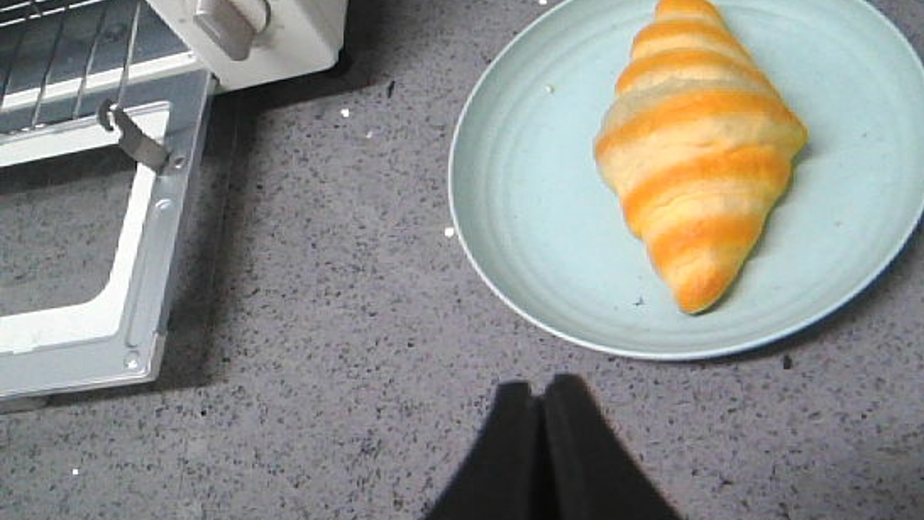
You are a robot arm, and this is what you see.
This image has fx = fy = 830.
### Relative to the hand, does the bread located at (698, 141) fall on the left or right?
right

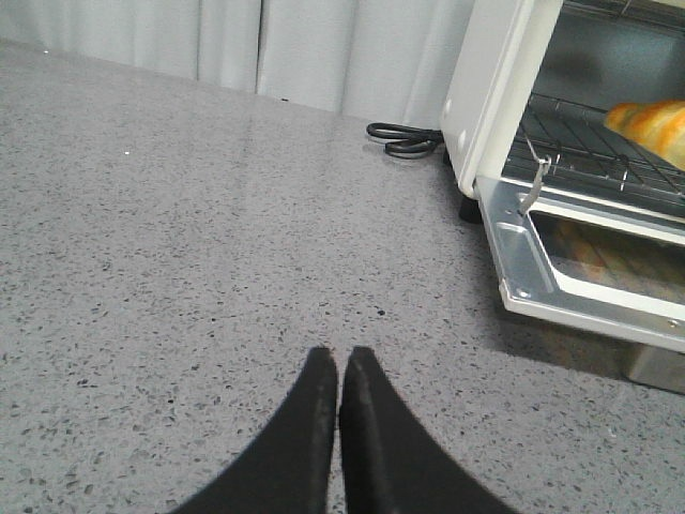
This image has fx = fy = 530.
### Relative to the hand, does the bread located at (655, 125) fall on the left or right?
right

